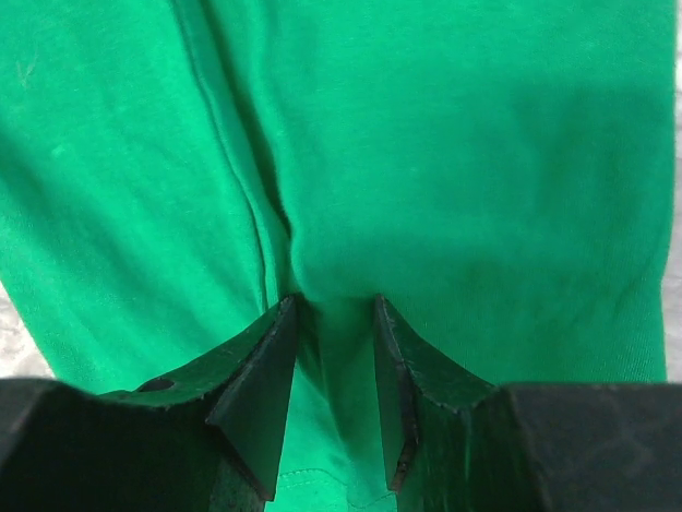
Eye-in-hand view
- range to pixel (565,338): 14.9 cm.
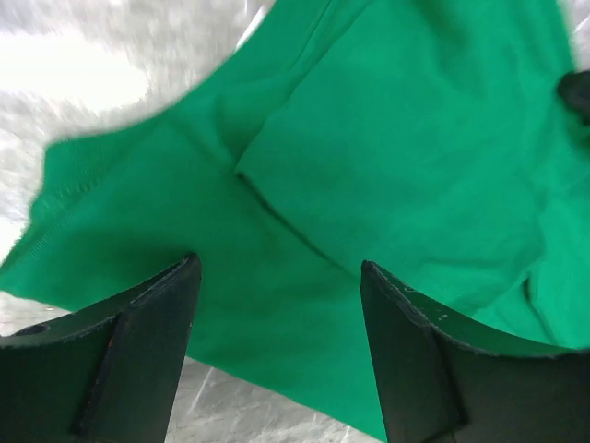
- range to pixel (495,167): 21.9 cm.
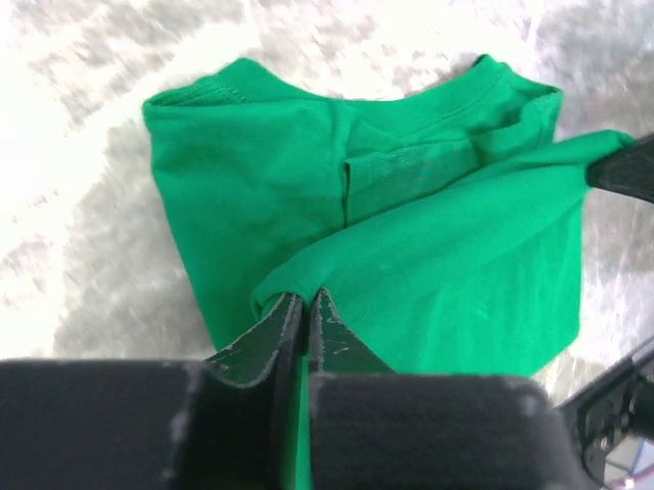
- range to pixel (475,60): 26.3 cm.
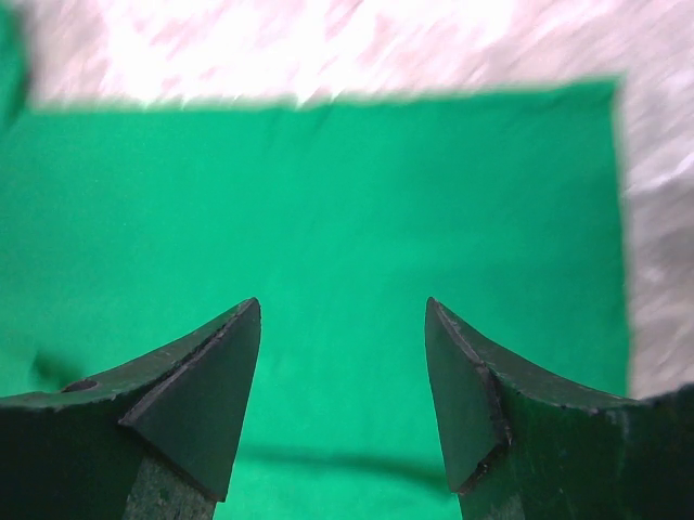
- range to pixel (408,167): 25.7 cm.
